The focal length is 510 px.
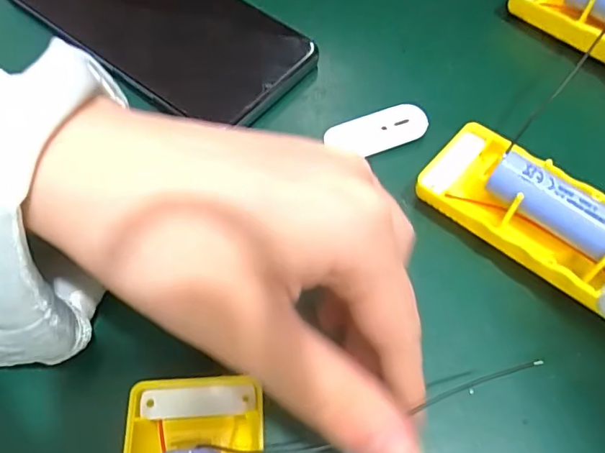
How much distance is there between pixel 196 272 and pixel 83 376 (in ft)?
0.309

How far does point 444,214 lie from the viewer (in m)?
0.211

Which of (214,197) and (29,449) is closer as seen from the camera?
(214,197)

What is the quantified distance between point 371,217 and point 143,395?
100 millimetres

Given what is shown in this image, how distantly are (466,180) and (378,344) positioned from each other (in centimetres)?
10.1

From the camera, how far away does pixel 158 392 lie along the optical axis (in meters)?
0.168

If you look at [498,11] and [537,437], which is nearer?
[537,437]

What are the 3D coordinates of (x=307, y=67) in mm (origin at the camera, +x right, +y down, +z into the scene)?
(3, -77, 246)

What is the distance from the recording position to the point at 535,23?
0.877ft

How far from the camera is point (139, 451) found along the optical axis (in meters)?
0.158

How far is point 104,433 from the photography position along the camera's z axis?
17.3 centimetres

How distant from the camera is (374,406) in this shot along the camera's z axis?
0.126m

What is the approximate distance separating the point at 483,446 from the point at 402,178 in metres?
0.113

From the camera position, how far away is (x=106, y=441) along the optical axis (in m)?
0.172

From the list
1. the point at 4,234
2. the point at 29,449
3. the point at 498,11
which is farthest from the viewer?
the point at 498,11

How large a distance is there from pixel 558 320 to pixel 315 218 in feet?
0.406

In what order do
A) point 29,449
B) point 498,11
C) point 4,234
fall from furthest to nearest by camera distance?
point 498,11 > point 29,449 > point 4,234

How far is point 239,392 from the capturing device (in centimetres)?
16.9

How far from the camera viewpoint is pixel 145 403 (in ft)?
0.545

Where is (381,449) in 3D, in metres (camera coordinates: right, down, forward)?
(0.019, 0.055, 0.125)

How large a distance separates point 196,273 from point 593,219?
0.141 metres

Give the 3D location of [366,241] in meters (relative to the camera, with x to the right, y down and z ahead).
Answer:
(0.015, 0.004, 0.123)

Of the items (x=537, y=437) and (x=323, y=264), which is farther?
(x=537, y=437)
